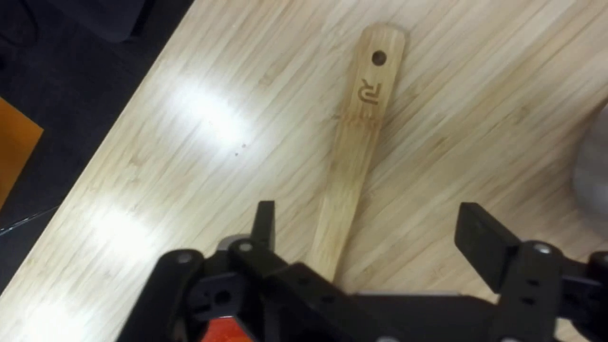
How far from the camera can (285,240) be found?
0.235 metres

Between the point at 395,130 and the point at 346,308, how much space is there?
14.2 centimetres

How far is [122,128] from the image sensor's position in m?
0.218

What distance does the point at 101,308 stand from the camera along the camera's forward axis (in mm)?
271

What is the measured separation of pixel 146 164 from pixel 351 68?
5.59 inches

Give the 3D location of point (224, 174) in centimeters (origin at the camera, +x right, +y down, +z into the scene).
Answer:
(-5.1, 0.1, 22.2)

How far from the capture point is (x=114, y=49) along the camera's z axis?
948mm

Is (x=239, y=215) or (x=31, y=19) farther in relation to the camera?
(x=31, y=19)

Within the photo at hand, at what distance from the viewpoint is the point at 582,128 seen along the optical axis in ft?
0.631

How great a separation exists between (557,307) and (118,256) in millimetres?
259

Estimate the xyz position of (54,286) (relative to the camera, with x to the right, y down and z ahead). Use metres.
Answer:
(-0.192, 0.087, 0.268)

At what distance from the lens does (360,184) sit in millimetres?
207

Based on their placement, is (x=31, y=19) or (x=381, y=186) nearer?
(x=381, y=186)

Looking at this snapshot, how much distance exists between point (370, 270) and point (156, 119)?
169 mm

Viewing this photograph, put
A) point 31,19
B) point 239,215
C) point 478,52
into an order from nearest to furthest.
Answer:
point 478,52
point 239,215
point 31,19

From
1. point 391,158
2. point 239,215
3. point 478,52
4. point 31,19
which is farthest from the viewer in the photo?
point 31,19

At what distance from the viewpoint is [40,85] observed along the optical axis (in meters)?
1.011

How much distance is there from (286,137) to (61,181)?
1178 millimetres

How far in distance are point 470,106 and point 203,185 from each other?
16.7 centimetres

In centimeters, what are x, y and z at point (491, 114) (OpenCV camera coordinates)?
(10.4, -3.3, 19.5)

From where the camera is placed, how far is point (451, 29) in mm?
182

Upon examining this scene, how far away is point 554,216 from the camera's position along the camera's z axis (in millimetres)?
212

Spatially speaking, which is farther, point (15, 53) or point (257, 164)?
point (15, 53)
